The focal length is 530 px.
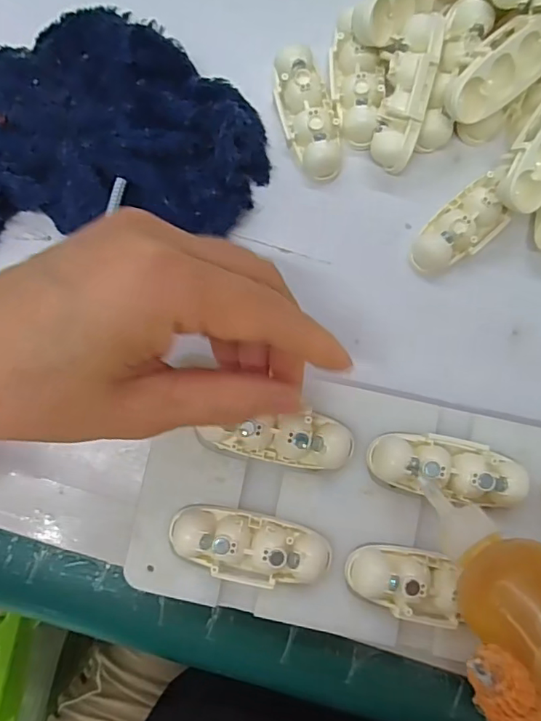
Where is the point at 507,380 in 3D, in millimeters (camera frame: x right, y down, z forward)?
(109, 9, 242)

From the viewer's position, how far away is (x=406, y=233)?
246 mm

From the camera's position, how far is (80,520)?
23.4cm

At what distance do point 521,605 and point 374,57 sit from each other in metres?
0.227

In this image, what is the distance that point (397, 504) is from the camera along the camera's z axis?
0.216 m

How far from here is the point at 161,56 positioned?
0.789ft

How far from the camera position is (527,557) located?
0.163m

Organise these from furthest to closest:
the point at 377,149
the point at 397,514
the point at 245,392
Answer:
the point at 377,149, the point at 397,514, the point at 245,392

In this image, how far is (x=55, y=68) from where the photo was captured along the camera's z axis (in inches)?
9.16

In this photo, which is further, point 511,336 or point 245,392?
point 511,336

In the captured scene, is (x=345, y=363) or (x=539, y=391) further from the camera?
(x=539, y=391)

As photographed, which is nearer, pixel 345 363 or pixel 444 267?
pixel 345 363

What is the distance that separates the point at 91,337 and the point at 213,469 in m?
0.098

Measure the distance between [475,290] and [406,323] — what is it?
36 mm

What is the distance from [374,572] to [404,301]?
0.119 metres

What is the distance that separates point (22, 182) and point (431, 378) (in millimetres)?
204

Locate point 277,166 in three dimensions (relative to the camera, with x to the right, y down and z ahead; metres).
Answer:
(0.003, -0.092, 0.249)

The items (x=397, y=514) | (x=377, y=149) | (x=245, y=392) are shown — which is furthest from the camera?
(x=377, y=149)

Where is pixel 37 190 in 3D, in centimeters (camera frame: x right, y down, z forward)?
(-10.4, -7.6, 23.5)

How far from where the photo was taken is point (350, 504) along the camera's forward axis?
0.218 m

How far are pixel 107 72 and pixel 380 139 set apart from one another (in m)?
0.129

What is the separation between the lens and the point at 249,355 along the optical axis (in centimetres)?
19.6

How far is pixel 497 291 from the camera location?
9.63 inches
